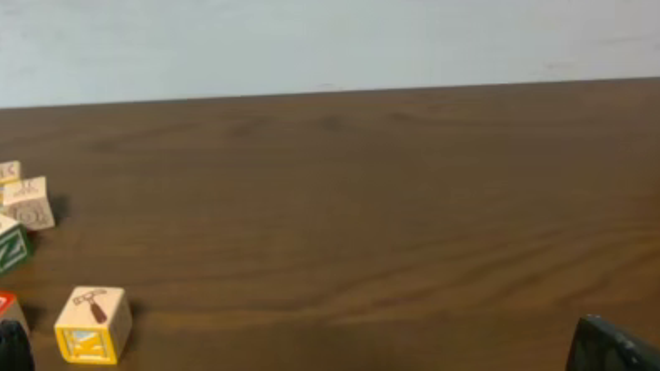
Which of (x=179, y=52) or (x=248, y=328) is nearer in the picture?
(x=248, y=328)

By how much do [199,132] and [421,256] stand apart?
0.262 metres

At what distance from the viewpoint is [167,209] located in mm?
418

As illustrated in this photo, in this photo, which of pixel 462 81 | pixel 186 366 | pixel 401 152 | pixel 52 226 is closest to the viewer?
pixel 186 366

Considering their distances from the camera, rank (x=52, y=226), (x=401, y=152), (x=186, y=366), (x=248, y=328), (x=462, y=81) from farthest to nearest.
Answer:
1. (x=462, y=81)
2. (x=401, y=152)
3. (x=52, y=226)
4. (x=248, y=328)
5. (x=186, y=366)

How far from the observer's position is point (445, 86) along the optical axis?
62.1 cm

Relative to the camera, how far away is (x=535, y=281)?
36.4 centimetres

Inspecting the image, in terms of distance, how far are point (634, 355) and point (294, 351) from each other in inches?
9.65

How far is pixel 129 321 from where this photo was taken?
312 millimetres

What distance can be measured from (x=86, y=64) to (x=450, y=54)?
0.388m

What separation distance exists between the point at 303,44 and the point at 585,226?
1.038 feet

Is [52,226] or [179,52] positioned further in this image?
[179,52]

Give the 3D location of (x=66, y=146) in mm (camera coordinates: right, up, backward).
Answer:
(-252, 37, -498)

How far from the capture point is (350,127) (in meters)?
0.543

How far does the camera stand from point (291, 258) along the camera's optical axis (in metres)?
0.375

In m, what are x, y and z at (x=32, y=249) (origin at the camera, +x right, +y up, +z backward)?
(-0.212, -0.046, -0.372)

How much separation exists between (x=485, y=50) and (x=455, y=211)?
0.251 metres

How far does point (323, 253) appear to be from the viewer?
1.252ft

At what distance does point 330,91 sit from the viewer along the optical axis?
0.597 metres

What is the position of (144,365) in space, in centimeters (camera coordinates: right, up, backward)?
(-10.3, -10.0, -29.6)

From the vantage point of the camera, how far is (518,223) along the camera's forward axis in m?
0.417

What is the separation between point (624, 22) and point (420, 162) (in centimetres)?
30.9

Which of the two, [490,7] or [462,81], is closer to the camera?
[490,7]
